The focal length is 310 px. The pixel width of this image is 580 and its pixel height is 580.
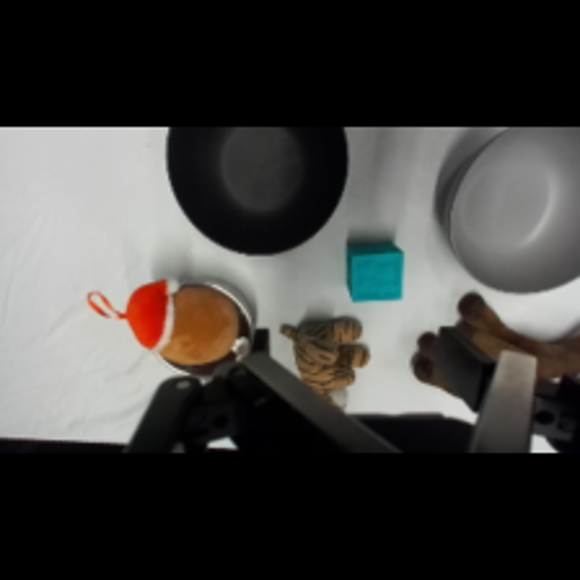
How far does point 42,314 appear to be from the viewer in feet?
1.441

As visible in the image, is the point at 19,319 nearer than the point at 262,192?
No

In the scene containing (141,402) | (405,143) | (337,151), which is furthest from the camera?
(141,402)

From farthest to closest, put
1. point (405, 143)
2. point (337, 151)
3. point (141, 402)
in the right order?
point (141, 402) → point (405, 143) → point (337, 151)

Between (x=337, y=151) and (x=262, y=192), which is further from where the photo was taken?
(x=262, y=192)

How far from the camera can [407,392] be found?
0.462m

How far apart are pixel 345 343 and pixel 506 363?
325mm

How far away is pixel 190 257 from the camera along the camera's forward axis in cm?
40.2

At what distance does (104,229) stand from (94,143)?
0.321 feet

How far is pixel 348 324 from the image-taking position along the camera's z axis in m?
0.409

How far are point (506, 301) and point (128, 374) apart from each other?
537mm

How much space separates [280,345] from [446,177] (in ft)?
0.963

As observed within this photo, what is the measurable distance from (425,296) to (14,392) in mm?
630

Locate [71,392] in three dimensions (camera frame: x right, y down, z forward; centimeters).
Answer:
(-33.9, 15.2, 48.3)

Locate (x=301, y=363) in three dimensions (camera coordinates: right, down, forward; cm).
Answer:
(1.3, 8.8, 39.2)

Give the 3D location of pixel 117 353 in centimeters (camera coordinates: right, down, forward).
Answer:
(-25.2, 8.7, 45.6)

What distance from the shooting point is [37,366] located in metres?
0.469

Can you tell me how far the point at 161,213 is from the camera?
0.384 metres

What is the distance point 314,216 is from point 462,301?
227 millimetres

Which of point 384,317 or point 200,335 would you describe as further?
point 384,317

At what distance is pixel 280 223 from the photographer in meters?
0.367

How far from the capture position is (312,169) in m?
0.355

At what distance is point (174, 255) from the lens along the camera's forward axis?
1.317ft
